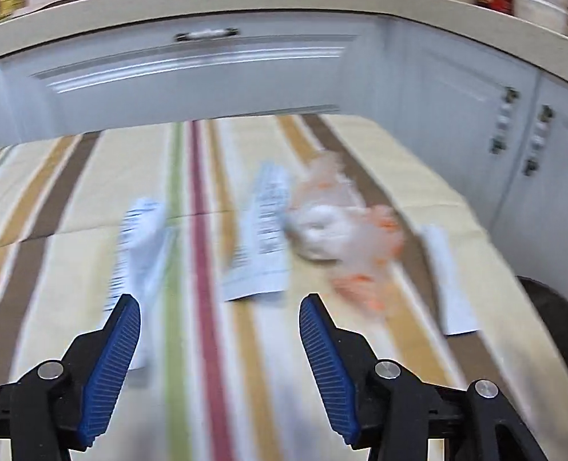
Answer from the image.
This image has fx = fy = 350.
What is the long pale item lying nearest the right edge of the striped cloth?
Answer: A white strip, like paper
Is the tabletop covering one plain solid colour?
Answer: No, it's striped.
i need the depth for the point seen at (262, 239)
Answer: Approx. 21.6 cm.
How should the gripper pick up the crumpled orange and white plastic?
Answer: Pinch a raised fold gently.
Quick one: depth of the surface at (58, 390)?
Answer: Approx. 6.2 cm.
